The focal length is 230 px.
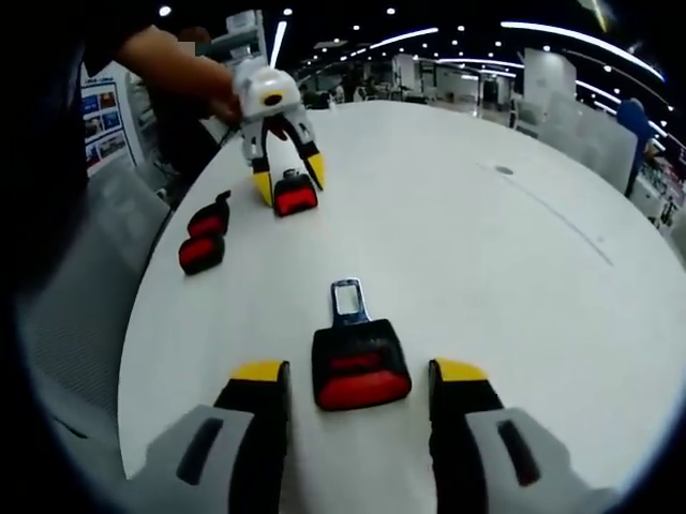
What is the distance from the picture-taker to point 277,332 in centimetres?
15.2

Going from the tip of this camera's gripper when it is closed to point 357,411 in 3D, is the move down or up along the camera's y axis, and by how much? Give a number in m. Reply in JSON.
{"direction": "down", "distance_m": 0.023}

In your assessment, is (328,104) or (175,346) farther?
(328,104)

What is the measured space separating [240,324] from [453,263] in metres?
0.18

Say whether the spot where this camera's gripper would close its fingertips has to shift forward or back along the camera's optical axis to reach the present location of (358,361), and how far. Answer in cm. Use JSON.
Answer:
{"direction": "back", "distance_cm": 2.2}

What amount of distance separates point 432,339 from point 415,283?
50 mm

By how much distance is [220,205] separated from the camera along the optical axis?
27.1cm

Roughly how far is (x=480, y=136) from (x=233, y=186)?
2.194ft

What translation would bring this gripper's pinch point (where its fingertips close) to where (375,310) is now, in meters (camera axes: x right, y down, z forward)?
(0.014, -0.028, 0.033)

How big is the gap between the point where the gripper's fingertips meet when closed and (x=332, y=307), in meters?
0.05

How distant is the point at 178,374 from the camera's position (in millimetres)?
125

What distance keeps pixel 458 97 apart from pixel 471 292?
6.17 m

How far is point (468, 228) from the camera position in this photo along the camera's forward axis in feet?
0.70

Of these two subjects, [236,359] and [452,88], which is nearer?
[236,359]

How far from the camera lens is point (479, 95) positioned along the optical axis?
367.3cm

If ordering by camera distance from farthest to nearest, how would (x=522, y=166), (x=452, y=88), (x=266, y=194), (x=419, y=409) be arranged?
(x=452, y=88) → (x=522, y=166) → (x=266, y=194) → (x=419, y=409)

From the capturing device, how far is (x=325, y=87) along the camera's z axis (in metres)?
4.37

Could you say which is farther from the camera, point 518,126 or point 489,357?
point 518,126

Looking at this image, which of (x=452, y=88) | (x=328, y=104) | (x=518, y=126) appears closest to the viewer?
(x=328, y=104)

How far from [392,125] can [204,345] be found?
716 millimetres

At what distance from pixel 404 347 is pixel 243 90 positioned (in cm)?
31.0

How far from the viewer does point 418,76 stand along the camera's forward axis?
3.98 meters

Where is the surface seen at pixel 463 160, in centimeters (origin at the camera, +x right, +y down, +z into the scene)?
(21.3, -19.5, 35.8)

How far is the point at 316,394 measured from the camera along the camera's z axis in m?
0.10

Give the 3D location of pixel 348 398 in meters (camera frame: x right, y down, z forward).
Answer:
(-0.001, 0.067, 0.097)

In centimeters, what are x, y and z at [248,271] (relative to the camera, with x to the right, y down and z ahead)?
(-9.8, 0.8, 20.1)

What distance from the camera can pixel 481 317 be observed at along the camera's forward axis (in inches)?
5.58
